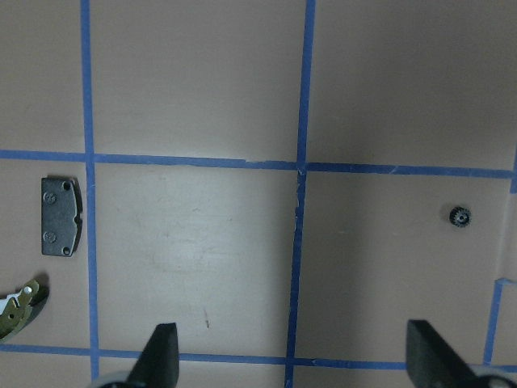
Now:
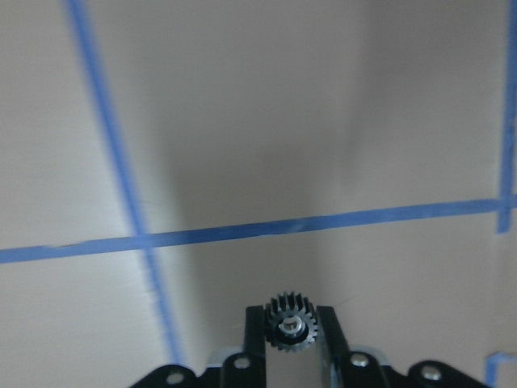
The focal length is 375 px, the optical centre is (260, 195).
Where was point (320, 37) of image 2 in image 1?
[363, 52]
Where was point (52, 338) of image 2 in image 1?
[135, 233]
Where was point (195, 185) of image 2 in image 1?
[268, 132]
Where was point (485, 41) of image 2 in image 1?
[461, 71]
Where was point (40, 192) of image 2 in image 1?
[164, 120]
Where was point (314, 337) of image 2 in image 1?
on the gripper
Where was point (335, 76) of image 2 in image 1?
[369, 76]
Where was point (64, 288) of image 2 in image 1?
[157, 194]
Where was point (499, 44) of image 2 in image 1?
[469, 74]
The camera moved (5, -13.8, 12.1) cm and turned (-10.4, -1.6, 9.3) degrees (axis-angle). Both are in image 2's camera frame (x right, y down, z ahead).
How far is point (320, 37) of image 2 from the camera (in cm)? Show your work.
In image 1: (363, 52)
Lens distortion: small
Corrected for the turn = (363, 52) rotated by (10.4, 1.6, -9.3) degrees = (352, -52)
Parallax in y = -52 - 37 = -89 px
Pixels from centre = -52 - 195 = -247 px
Depth = (focal length * move down - pixels from centre * move ahead) / parallax = (375 * (-13.8) - (-247) * 12.1) / (-89) = (-5175 - (-2988.7)) / (-89) = -2186.3 / (-89) = 24.6 cm
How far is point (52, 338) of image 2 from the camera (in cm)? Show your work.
In image 1: (135, 233)
Lens distortion: small
Corrected for the turn = (135, 233) rotated by (10.4, 1.6, -9.3) degrees = (149, 184)
Parallax in y = 184 - 338 = -154 px
Pixels from centre = 184 - 195 = -11 px
Depth = (focal length * move down - pixels from centre * move ahead) / parallax = (375 * (-13.8) - (-11) * 12.1) / (-154) = (-5175 - (-133.1)) / (-154) = -5041.9 / (-154) = 32.7 cm
